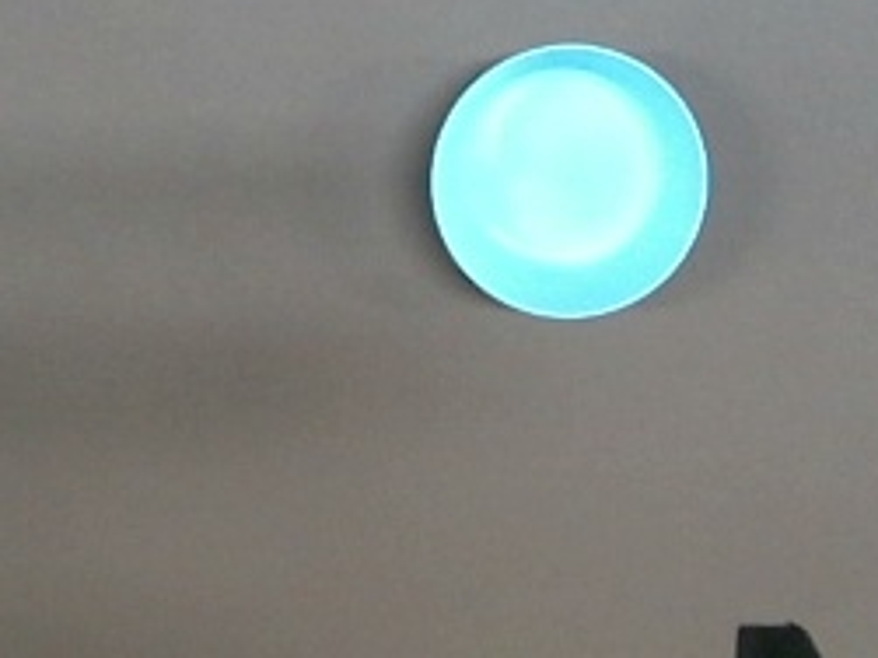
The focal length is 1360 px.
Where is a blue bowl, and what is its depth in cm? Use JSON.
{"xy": [571, 155], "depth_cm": 62.1}
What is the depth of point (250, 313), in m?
0.64
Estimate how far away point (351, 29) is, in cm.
62.4
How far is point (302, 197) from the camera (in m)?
0.64
